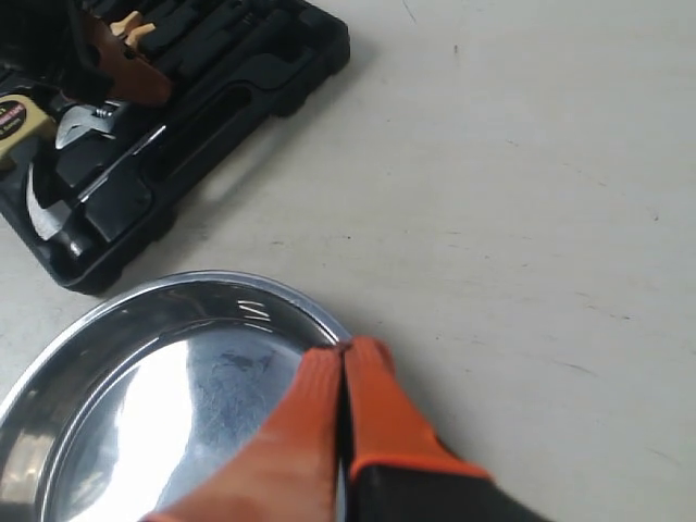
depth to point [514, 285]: 0.314 m
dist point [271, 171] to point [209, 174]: 0.048 m
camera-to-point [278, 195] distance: 0.375 m
